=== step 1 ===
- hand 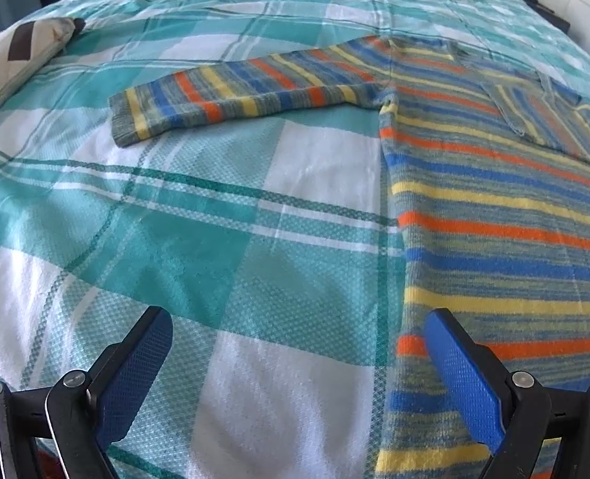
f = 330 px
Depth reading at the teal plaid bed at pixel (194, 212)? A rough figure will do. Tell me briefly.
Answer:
Roughly 19 centimetres from the viewpoint.
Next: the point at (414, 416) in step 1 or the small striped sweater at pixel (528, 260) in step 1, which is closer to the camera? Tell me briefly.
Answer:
Closer: the point at (414, 416) in step 1
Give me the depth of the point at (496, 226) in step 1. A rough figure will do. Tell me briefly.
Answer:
Estimated at 19 centimetres.
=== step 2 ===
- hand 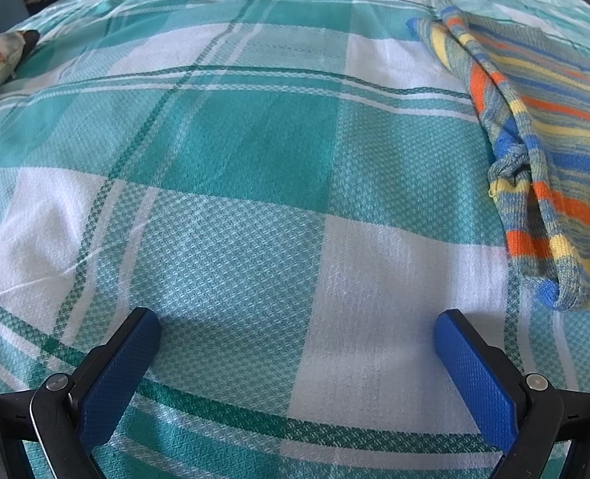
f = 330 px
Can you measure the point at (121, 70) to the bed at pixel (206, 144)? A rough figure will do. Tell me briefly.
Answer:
Around 13 centimetres, point to point.
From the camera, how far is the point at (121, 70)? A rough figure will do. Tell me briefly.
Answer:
19 centimetres.
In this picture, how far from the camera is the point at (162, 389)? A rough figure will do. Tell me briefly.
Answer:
Its depth is about 8 centimetres.
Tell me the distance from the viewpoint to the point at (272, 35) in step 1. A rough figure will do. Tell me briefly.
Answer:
Close to 34 centimetres.
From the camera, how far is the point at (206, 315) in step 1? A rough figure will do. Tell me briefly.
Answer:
The depth is 15 centimetres.
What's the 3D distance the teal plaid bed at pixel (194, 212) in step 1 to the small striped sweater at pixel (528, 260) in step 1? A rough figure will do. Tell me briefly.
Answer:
Estimated: 21 centimetres.
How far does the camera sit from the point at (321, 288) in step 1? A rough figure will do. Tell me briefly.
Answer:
Maybe 16 centimetres.
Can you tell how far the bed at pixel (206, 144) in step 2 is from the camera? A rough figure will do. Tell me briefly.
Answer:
The camera is 13 centimetres from the bed at pixel (206, 144) in step 2.
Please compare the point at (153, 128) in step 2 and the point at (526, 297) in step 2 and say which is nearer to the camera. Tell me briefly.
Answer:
The point at (526, 297) in step 2 is closer to the camera.
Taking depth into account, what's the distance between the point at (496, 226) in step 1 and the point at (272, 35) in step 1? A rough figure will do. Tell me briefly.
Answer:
Estimated: 33 centimetres.
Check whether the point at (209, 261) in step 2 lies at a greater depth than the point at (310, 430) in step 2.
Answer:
Yes.
